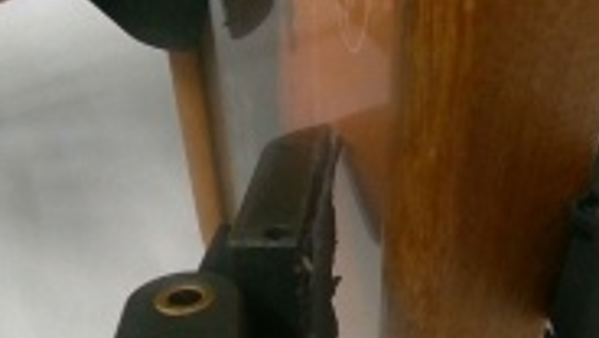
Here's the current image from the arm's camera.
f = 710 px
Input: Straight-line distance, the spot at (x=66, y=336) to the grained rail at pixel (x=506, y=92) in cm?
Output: 20.9
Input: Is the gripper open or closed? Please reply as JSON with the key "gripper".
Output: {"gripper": "open"}
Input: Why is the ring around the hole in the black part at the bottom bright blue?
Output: The ring isn't blue; it's a brassy gold colour.
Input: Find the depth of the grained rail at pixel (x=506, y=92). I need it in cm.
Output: 6.4
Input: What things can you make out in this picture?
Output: Black gripper parts, brown wood, a thin tan strip, a shiny see-through surface, a pale grey background
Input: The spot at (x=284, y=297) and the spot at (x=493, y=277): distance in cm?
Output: 2.4
